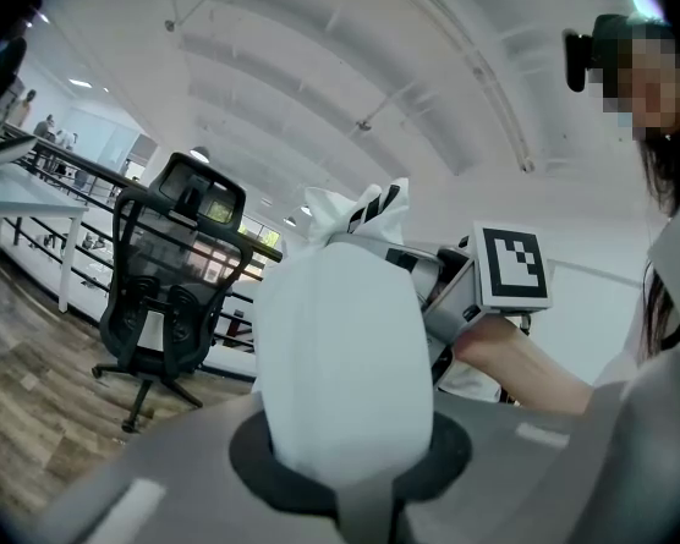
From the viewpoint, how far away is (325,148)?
4.072 metres

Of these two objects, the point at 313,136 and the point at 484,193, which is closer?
the point at 484,193

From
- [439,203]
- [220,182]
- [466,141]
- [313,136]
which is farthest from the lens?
[313,136]

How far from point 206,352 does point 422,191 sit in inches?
159.32

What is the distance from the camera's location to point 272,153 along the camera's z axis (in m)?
4.736

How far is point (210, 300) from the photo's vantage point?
2.187 feet

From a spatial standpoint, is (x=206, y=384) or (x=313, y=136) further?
(x=313, y=136)

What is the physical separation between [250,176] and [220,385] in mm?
7058

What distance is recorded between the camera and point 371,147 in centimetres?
344.4

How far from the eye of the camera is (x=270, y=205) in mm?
7137

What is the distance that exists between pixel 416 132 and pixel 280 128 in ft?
10.614

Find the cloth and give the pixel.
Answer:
(341,350)

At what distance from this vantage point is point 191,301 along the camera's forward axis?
625 mm

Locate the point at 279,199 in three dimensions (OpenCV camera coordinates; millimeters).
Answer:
(-2420, -2916, 7029)

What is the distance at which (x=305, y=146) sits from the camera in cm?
421.6

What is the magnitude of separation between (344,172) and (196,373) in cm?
521.5

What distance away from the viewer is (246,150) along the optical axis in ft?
15.758

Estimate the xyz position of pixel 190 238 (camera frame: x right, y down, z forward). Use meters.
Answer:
(-0.495, -0.116, 0.515)
